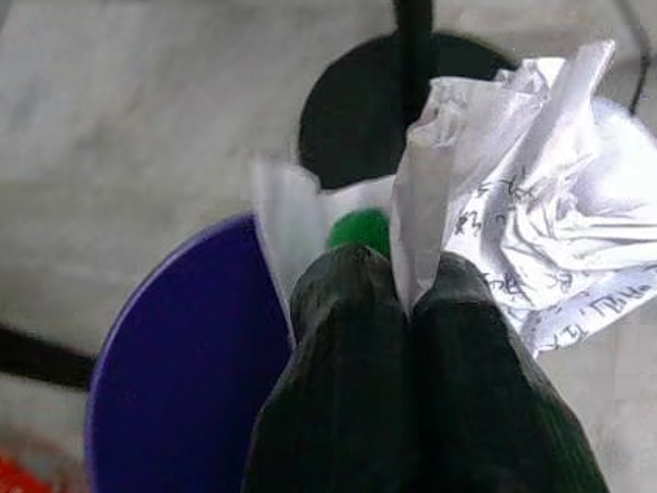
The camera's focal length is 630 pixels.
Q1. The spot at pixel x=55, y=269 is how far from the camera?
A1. 78.2 centimeters

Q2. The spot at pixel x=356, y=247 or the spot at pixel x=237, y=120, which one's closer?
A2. The spot at pixel x=356, y=247

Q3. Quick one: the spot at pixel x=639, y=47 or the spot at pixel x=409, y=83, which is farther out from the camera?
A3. The spot at pixel x=639, y=47

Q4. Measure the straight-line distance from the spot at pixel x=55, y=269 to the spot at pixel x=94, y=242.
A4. 5.8 centimeters

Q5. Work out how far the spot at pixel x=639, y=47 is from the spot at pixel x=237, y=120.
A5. 50.2 centimeters

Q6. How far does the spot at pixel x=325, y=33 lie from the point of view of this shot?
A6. 81.8 centimeters

